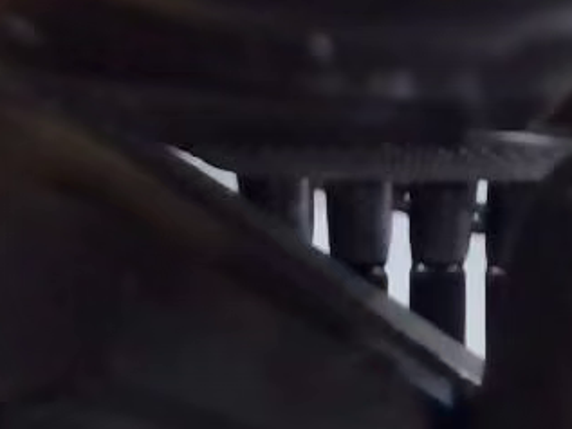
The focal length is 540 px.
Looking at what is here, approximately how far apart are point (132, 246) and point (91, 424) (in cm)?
3.1

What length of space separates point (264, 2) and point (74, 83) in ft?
0.082

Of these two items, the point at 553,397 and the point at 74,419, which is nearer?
the point at 553,397

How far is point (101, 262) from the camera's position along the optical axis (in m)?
0.095

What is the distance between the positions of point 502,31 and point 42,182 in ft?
0.243

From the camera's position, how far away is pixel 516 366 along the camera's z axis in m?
0.057

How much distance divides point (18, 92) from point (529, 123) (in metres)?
0.073

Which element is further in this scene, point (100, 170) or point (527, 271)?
point (100, 170)

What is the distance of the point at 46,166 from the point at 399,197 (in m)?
0.064

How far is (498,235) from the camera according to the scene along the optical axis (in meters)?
0.090

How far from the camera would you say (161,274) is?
94 millimetres

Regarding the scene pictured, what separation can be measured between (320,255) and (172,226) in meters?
0.024

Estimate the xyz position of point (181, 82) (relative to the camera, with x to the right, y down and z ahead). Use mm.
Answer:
(-10, -13, 62)

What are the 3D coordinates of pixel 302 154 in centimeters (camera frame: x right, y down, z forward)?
(0.2, -0.7, 6.9)

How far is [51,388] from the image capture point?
9.7cm

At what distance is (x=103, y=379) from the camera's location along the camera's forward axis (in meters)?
0.096

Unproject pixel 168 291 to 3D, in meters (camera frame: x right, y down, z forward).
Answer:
(-0.019, 0.013, 0.094)

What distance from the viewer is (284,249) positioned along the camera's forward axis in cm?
9.1

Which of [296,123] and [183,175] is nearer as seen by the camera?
[296,123]

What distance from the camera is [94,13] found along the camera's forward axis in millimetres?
58

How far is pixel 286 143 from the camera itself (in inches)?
2.64
